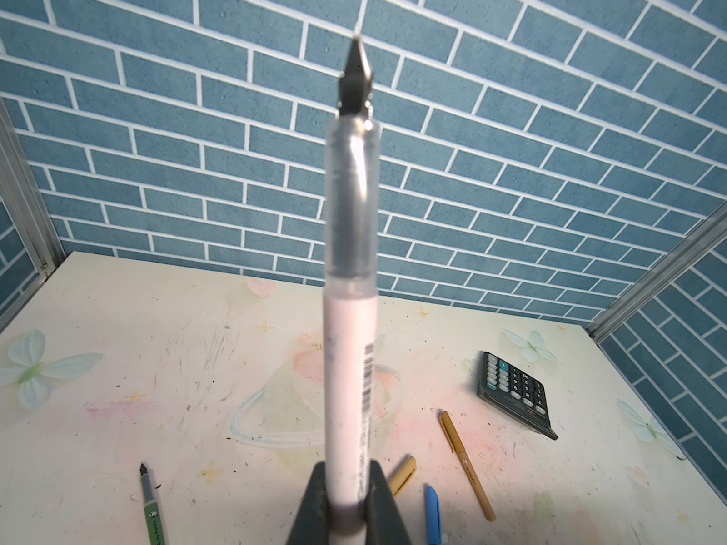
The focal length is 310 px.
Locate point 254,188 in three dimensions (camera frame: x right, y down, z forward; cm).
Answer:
(-18.1, -12.5, 49.7)

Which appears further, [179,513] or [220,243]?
[220,243]

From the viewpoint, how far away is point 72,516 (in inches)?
10.35

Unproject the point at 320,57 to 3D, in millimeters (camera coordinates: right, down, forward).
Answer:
(-58, -255, 411)

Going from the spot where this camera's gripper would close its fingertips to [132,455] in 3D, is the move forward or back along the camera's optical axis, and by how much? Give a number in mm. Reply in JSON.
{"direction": "forward", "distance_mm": 225}

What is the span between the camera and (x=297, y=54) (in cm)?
40.5

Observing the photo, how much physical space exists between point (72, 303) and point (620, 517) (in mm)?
867

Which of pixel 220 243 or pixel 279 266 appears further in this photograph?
pixel 279 266

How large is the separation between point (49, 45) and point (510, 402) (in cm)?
78.0

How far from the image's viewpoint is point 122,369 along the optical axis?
1.243 ft

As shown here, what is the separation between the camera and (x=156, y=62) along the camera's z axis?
38.7 centimetres

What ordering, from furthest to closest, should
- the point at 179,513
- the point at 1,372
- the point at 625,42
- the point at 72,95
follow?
the point at 625,42 → the point at 72,95 → the point at 1,372 → the point at 179,513

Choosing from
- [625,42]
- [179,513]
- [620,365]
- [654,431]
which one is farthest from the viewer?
[620,365]

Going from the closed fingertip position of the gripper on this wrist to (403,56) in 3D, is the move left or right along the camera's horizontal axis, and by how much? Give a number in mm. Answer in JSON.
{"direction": "right", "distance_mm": 56}

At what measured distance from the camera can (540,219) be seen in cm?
60.7

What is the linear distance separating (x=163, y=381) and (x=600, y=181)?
761 mm

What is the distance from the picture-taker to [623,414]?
616mm

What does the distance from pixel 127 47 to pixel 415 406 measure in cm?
59.4

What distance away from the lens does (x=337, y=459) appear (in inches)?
2.75

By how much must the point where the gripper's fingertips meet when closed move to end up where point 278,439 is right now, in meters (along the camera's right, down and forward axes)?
(-0.105, 0.145, 0.287)

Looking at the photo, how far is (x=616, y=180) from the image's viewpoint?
0.578m

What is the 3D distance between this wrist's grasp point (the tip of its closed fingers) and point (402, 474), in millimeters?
354

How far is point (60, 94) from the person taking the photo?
1.274 feet

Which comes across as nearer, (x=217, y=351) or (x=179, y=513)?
(x=179, y=513)

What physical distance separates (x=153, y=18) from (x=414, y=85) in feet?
1.069

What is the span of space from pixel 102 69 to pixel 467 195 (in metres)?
0.546

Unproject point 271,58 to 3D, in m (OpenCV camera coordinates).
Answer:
(-0.120, -0.252, 0.404)
